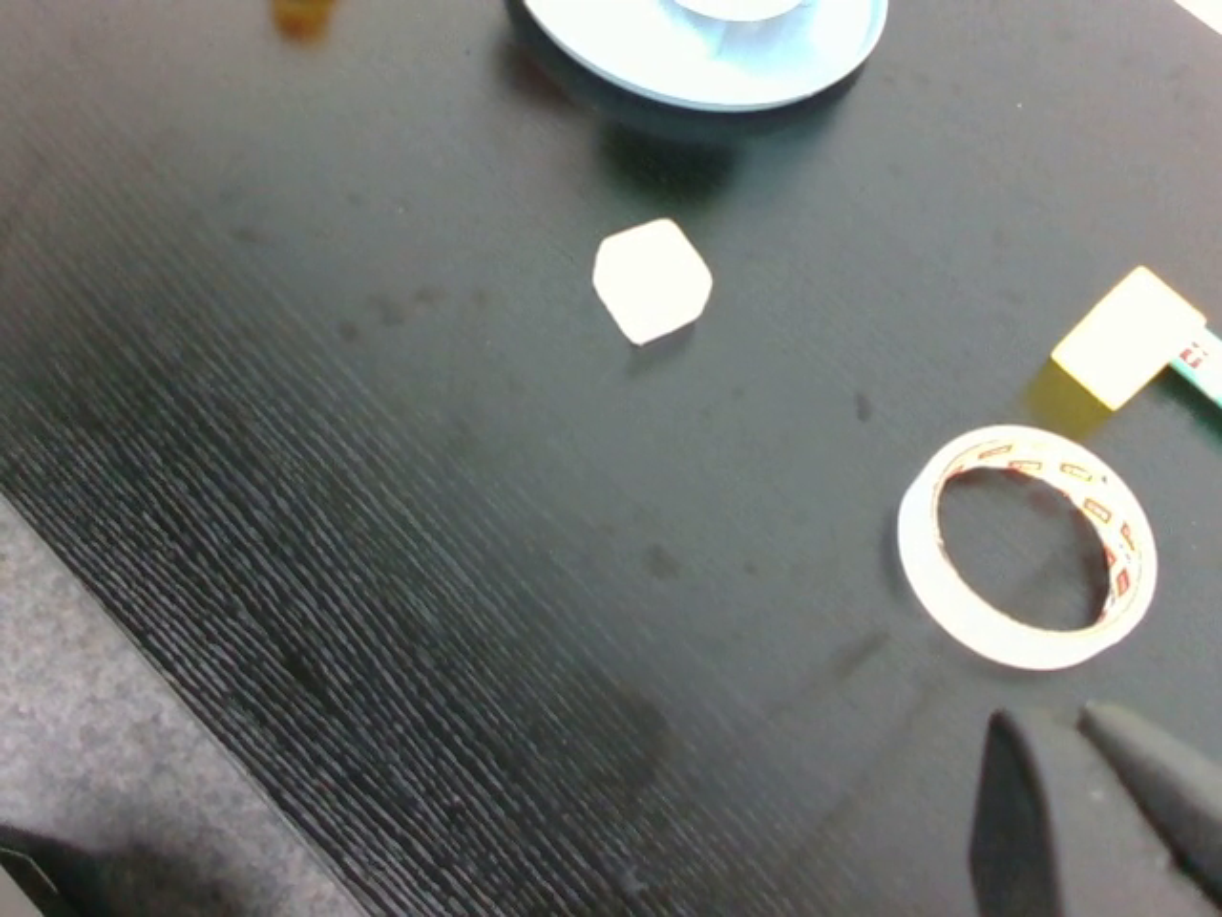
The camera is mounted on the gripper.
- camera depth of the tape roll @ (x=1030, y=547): 45.0 centimeters
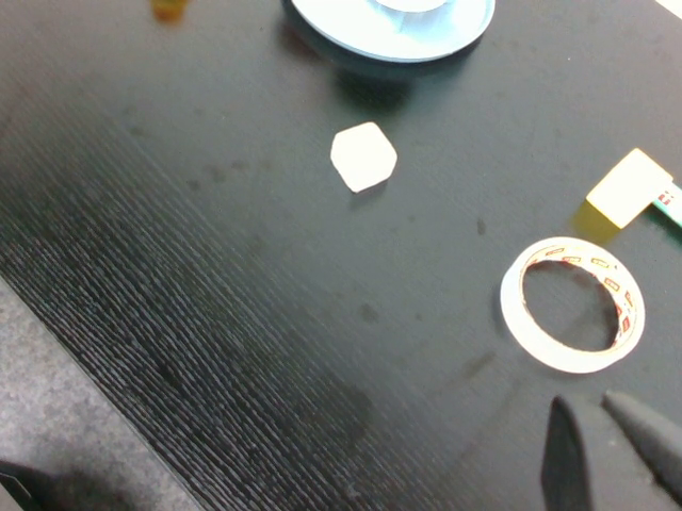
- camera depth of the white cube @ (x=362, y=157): 45.4 centimeters
